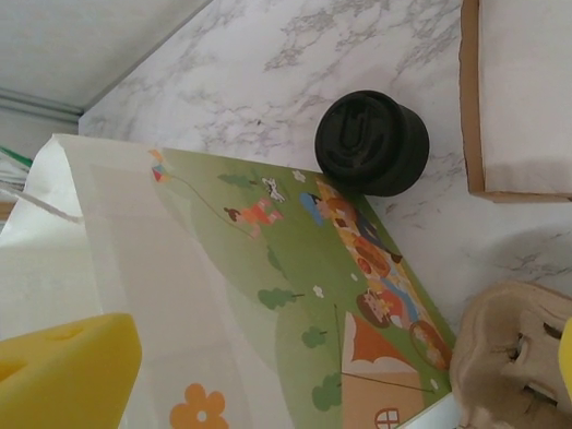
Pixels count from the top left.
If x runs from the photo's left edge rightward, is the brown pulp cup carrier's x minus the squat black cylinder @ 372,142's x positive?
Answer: Yes
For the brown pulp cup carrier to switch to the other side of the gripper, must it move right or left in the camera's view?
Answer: Left
